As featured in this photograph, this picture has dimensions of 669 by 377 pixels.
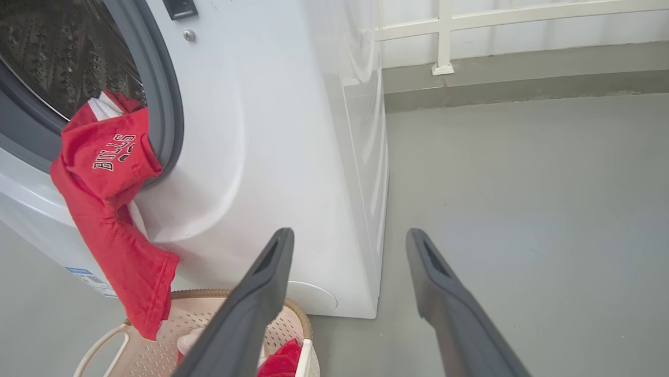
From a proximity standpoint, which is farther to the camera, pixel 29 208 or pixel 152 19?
pixel 29 208

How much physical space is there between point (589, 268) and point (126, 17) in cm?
66.6

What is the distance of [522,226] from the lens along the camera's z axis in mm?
527

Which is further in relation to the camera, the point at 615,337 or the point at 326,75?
the point at 615,337

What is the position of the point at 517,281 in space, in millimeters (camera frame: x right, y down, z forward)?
(299, 152, 445)

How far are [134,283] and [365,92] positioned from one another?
0.373 metres

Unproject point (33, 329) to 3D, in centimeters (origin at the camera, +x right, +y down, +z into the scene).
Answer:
(-65.8, 30.8, 58.4)

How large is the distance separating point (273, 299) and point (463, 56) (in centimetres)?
118.2

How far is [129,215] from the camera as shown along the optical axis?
1.125 ft

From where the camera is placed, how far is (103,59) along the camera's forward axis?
1.720 ft

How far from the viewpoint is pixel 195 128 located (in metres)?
0.269

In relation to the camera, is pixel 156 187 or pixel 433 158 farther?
pixel 433 158

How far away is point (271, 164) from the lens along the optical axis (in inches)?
10.06

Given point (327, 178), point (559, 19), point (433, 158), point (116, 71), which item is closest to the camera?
point (327, 178)

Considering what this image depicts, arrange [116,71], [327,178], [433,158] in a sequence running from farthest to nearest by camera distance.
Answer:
[433,158], [116,71], [327,178]

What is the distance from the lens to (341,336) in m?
0.433

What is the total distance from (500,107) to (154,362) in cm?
105.5

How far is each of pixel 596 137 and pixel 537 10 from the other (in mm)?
425

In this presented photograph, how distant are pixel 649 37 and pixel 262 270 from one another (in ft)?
4.735

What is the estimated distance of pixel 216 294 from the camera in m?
0.389

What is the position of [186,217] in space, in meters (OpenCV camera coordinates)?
(-0.186, 0.037, 0.356)

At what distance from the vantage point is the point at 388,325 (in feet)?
1.419

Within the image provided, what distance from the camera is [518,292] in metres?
0.432
